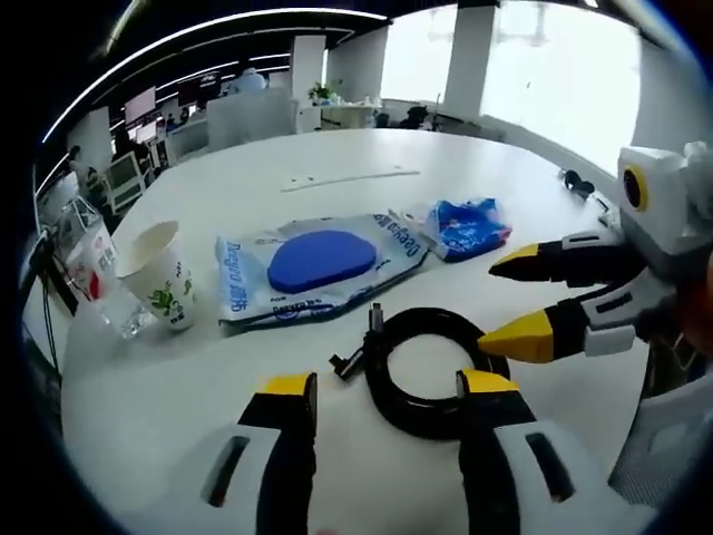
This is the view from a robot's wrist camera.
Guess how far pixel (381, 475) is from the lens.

0.106 meters

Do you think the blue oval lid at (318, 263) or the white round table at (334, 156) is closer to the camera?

the blue oval lid

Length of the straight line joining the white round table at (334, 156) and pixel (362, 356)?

0.523 meters

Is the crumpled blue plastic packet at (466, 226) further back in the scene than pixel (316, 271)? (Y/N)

Y

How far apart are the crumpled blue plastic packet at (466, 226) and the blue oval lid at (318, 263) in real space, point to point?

0.198 meters

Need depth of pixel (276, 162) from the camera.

0.497 meters

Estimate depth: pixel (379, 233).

0.275 meters

